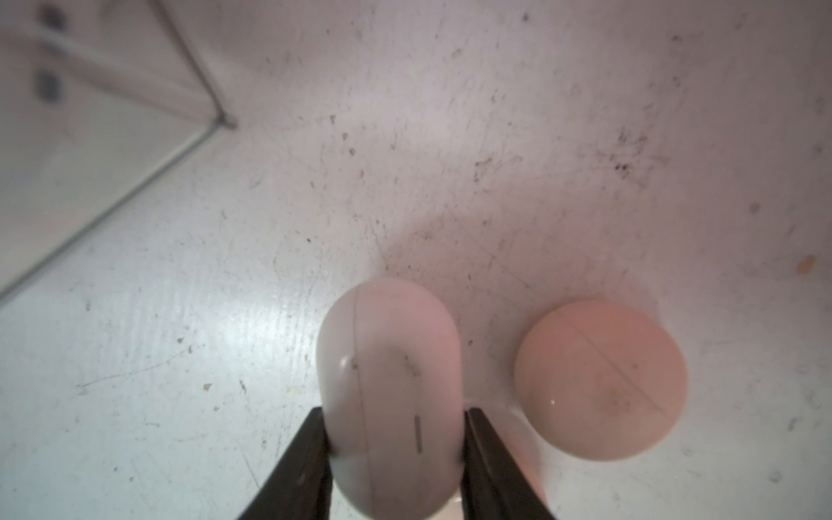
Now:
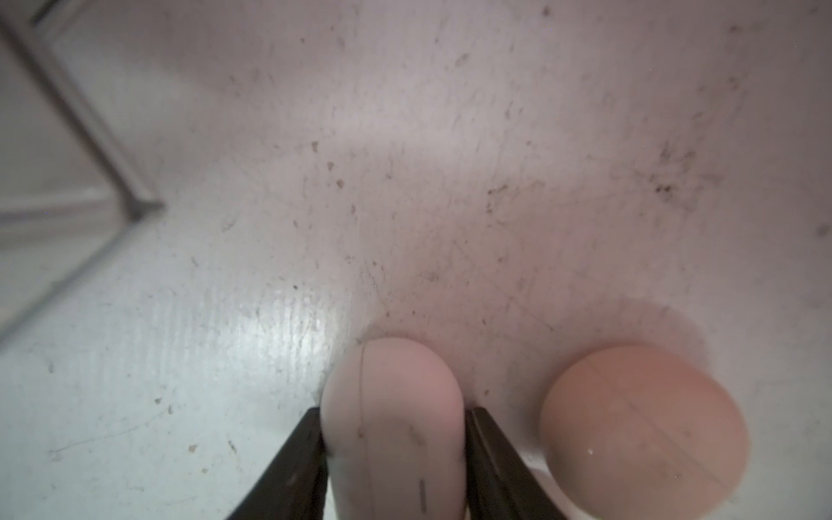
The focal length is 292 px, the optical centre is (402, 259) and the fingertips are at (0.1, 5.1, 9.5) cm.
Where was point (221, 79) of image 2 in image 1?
[258, 60]
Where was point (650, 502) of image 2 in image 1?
[605, 431]
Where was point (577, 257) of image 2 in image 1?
[549, 223]
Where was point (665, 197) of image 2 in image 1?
[623, 174]
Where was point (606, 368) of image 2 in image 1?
[572, 315]
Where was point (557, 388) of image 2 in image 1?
[530, 337]
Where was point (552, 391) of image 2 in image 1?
[526, 340]
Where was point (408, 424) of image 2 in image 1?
[403, 354]
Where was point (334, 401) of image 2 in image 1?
[329, 331]
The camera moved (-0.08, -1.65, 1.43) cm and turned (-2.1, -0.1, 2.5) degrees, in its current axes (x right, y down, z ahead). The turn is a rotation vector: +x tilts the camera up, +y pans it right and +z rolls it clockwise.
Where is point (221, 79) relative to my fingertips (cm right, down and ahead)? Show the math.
In image 1: (258, 60)
Lens distortion: small, but non-square pixels can throw off triangulation
Depth by eye ~ 7.6 cm
Right of the camera ~ -4.7 cm
Down from the camera ~ -4.4 cm
From the fingertips = (right, down, depth) - fingertips = (-4.7, -4.4, 7.6) - (0.1, 5.1, 9.5) = (-4.8, -9.5, -1.9) cm
Between the fingers? no
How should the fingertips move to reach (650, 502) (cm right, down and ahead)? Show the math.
In image 1: (605, 431)
Lens distortion: small
Without the rotation = (605, 431) rotated by (2.1, 0.1, -2.5) degrees = (609, 408)
Disparity in y = 408 - 502 = -94 px
Pixels from centre = 408 - 259 = 149 px
Depth = (focal length * move down - pixels from centre * move ahead) / disparity = (292 * (-1.65) - 149 * 1.43) / (-94) = (-481.8 - 213.07) / (-94) = -694.87 / (-94) = 7.4 cm
Right of the camera ~ 6.3 cm
Down from the camera ~ 5.8 cm
From the fingertips = (right, down, depth) - fingertips = (6.3, 5.8, 7.4) - (0.1, 5.1, 9.5) = (6.2, 0.7, -2.1) cm
Between the fingers? no
